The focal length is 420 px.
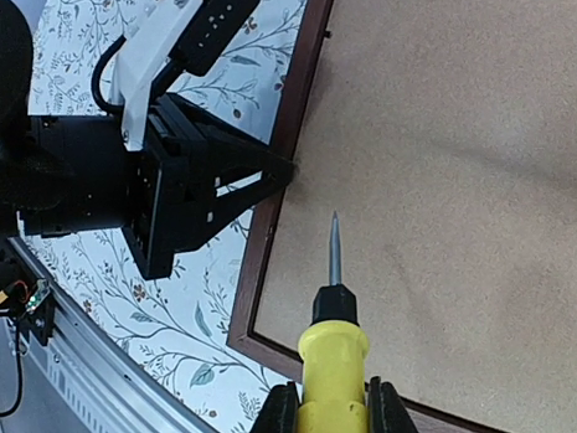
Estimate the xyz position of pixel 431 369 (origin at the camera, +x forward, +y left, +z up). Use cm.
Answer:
(21.8, -7.8, -8.7)

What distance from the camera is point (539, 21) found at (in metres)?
0.188

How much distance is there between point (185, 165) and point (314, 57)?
0.438 ft

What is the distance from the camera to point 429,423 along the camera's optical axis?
21.5 cm

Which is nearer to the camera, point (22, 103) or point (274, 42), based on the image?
point (22, 103)

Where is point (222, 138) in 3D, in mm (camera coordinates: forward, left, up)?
(201, 32, 37)

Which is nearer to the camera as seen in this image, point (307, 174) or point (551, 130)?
point (551, 130)

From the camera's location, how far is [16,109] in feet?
0.331

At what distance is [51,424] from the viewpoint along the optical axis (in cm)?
46.4

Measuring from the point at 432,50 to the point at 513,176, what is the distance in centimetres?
8.6

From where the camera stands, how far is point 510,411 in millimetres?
193

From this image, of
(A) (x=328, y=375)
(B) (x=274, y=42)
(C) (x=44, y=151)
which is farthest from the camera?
(B) (x=274, y=42)

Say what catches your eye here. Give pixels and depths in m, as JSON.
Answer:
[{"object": "board", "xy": [511, 138], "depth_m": 0.196}, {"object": "yellow-handled screwdriver", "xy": [334, 361], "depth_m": 0.097}]

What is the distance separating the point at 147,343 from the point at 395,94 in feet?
0.939

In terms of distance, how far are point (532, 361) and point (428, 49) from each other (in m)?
0.184

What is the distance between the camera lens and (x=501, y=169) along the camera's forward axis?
199 millimetres

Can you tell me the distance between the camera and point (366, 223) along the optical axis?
0.782ft

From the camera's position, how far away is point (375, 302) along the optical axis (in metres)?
0.235
